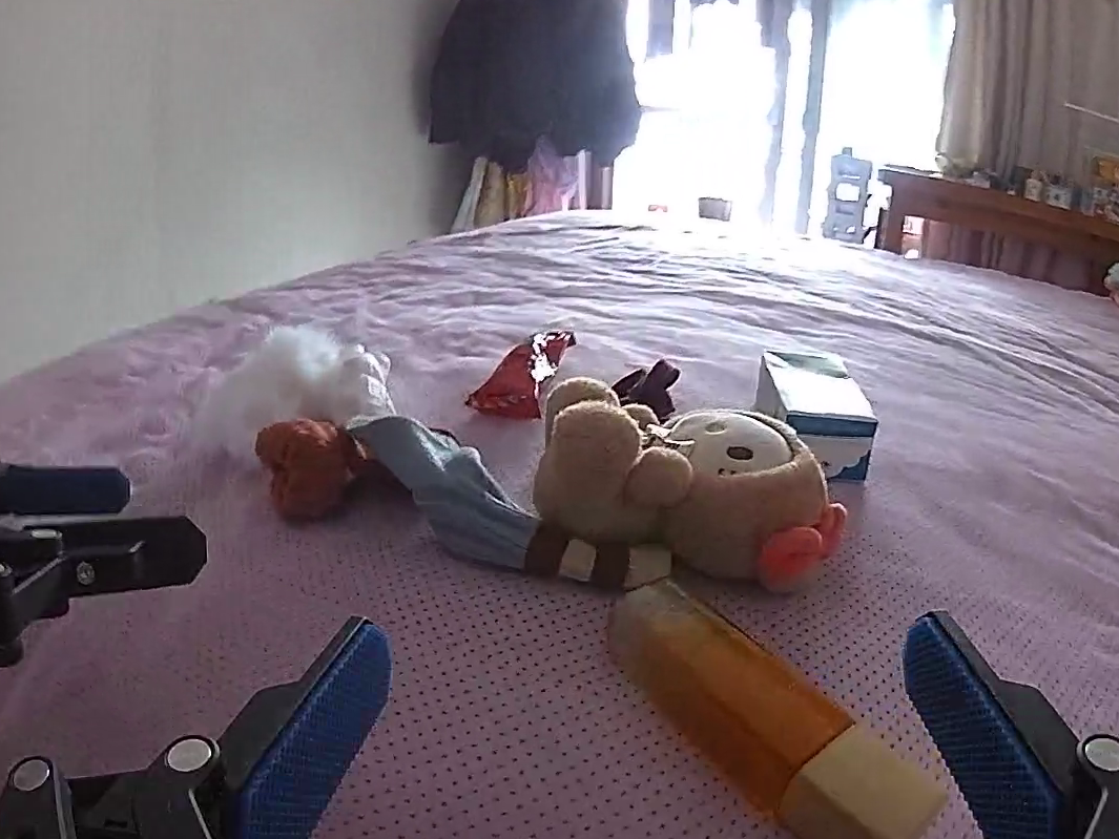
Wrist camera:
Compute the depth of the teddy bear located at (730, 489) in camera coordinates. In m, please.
0.231 m.
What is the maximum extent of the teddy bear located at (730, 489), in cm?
11.9 cm.
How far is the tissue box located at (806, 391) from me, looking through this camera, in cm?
35.5 cm.
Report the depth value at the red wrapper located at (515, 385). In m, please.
0.364 m.
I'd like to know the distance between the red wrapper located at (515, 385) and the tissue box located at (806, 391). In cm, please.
16.5 cm.
